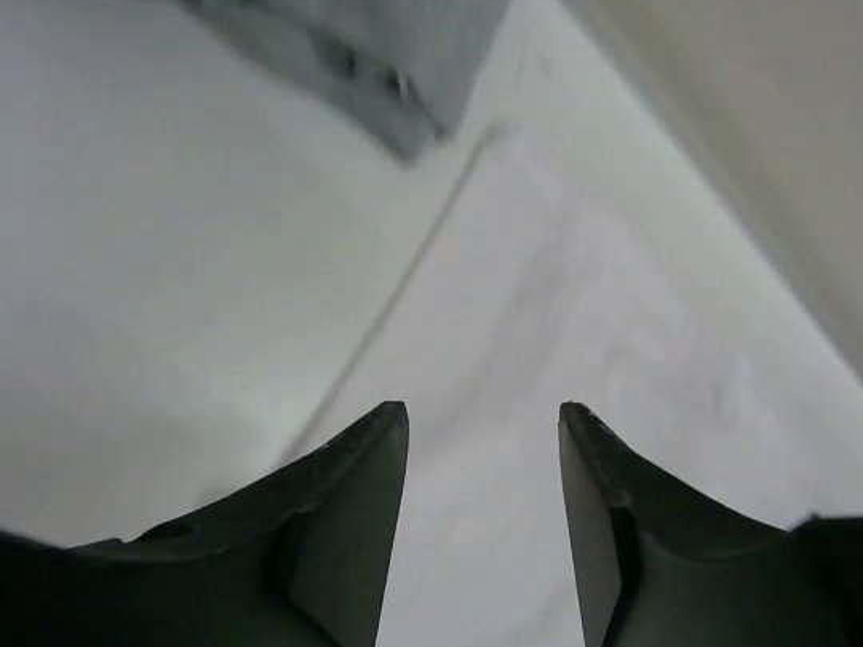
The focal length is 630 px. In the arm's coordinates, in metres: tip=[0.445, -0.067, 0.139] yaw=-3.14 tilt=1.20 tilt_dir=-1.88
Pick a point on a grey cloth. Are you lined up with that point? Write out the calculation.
Grey cloth: at (385, 35)
Where the gripper would land if lowered straight down: (294, 442)
Gap right in the picture ≈ 0.008 m
Gap up in the picture ≈ 0.158 m
Picture right, in the arm's axes = (cos(yaw), sin(yaw)) = (cos(-3.14), sin(-3.14)) = (-1.000, -0.002)
Picture up, in the arm's axes = (-sin(yaw), cos(yaw)) = (0.002, -1.000)
Move = gap right * picture right + gap up * picture up = 0.008 * (-1.000, -0.002) + 0.158 * (0.002, -1.000) = (-0.008, -0.158) m
Target = tip + move = (0.445, -0.067) + (-0.008, -0.158) = (0.437, -0.225) m
Length of the move = sqrt((-0.008)^2 + (-0.158)^2) = 0.158 m
Lined up (within 0.02 m)? 0.158 >= 0.02, so no
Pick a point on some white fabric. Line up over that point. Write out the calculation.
White fabric: at (531, 307)
Where the gripper would land if lowered straight down: (294, 442)
Gap right in the picture ≈ 0.117 m
Gap up in the picture ≈ 0.074 m
Picture right, in the arm's axes = (cos(yaw), sin(yaw)) = (cos(-3.14), sin(-3.14)) = (-1.000, -0.002)
Picture up, in the arm's axes = (-sin(yaw), cos(yaw)) = (0.002, -1.000)
Move = gap right * picture right + gap up * picture up = 0.117 * (-1.000, -0.002) + 0.074 * (0.002, -1.000) = (-0.117, -0.074) m
Target = tip + move = (0.445, -0.067) + (-0.117, -0.074) = (0.328, -0.141) m
Length of the move = sqrt((-0.117)^2 + (-0.074)^2) = 0.138 m
Lined up before the move (within 0.02 m)? 0.138 >= 0.02, so no
